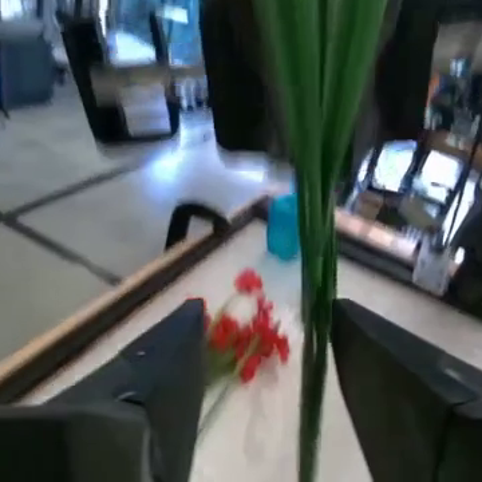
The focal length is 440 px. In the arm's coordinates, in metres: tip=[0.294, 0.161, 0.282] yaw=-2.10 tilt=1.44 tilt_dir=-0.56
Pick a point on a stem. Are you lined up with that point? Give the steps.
Stem: at (323, 267)
Spot straight below the gripper: (269, 320)
Offset right in the image ≈ 0.006 m
Offset up in the image ≈ -0.003 m
Image right, in the arm's axes = (cos(yaw), sin(yaw)) = (cos(-2.10), sin(-2.10)) = (-0.505, -0.863)
Image up, in the arm's axes = (-sin(yaw), cos(yaw)) = (0.863, -0.505)
Move = offset right × image right + offset up × image up = 0.006 × (-0.505, -0.863) + (-0.003) × (0.863, -0.505) = (-0.006, -0.004) m
Target = tip + move = (0.294, 0.161) + (-0.006, -0.004) = (0.288, 0.157) m
Distance to move = √((-0.006)² + (-0.004)²) = 0.007 m
Lined up (within 0.02 m)? 0.007 < 0.02, so yes
